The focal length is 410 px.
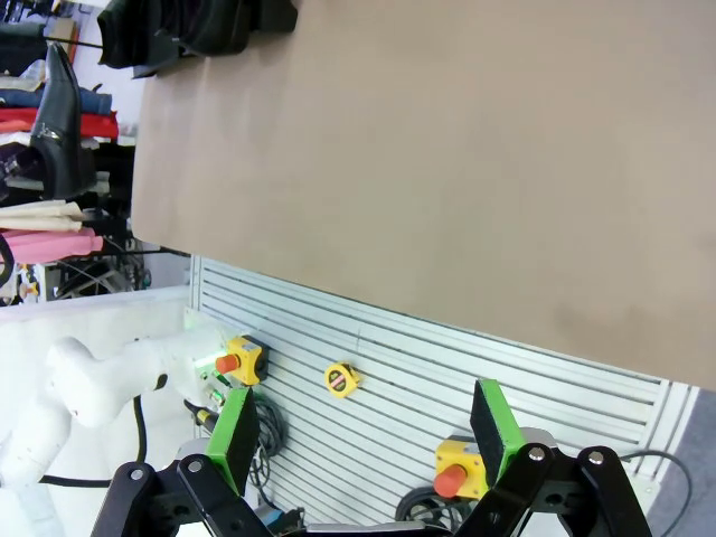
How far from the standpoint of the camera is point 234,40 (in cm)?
46.9

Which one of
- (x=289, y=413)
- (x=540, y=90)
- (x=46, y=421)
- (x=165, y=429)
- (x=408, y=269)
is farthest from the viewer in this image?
(x=165, y=429)

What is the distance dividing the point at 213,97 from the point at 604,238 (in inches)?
25.71

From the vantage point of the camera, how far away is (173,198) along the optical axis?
749 mm

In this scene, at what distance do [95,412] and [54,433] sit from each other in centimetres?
11.6

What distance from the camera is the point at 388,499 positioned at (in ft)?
2.25

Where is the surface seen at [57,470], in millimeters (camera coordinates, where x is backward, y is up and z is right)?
(-1374, -924, -1421)

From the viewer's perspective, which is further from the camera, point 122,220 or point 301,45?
point 122,220

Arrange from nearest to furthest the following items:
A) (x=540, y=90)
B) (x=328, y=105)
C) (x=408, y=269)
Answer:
(x=540, y=90) → (x=408, y=269) → (x=328, y=105)

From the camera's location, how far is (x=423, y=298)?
45.7 cm

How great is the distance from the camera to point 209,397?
871 millimetres

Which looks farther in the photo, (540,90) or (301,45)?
(301,45)

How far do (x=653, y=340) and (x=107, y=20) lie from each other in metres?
1.00

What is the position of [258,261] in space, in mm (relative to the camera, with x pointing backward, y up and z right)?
(-610, 21, -152)

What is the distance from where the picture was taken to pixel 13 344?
49.53 inches

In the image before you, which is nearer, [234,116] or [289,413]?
[234,116]

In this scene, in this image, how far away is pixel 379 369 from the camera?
2.188ft

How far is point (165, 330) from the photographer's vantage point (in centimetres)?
193.4

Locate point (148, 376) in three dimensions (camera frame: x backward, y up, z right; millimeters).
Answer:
(-745, -210, -434)

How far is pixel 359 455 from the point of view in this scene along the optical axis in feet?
2.35

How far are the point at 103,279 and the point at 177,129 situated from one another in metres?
3.09

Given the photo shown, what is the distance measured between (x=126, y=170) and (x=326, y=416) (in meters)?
1.52

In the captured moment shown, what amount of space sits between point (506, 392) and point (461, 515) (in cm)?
23.1
